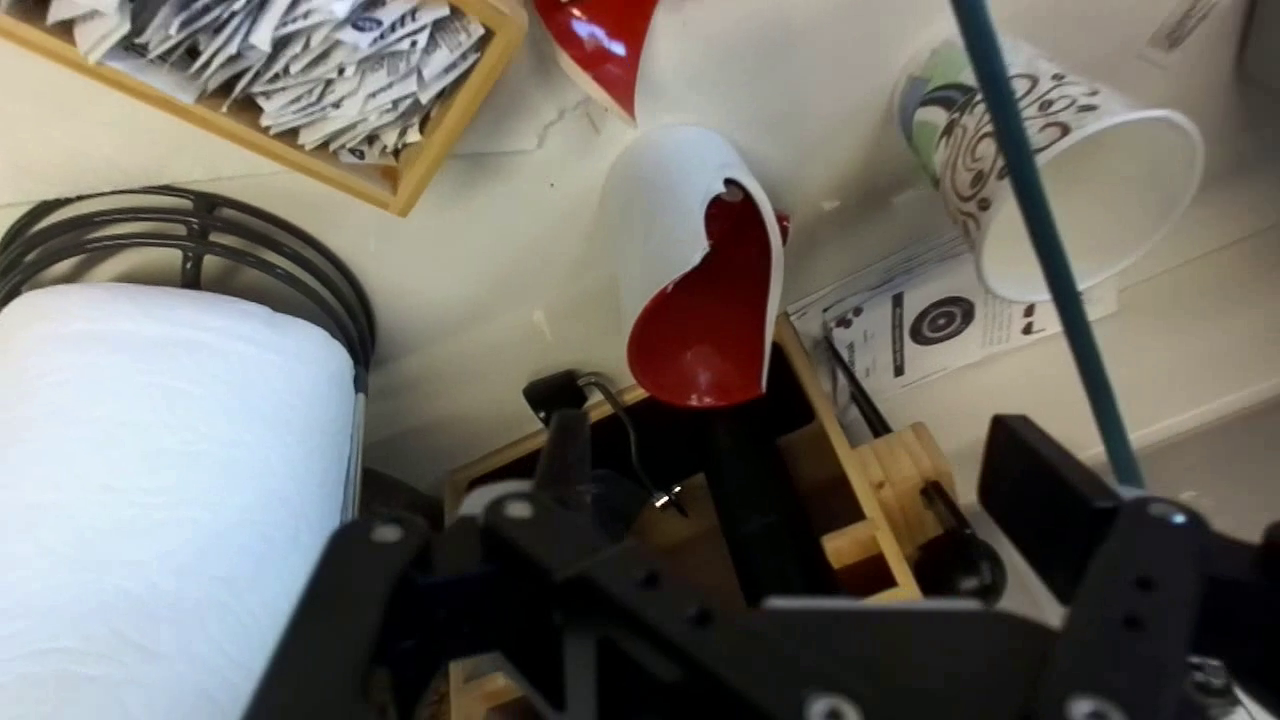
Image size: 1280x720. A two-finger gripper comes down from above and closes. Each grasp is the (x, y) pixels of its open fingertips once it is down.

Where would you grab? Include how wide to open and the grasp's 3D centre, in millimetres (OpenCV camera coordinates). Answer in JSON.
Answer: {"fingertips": [[598, 306], [782, 326]], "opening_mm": 90, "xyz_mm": [22, -20, 325]}

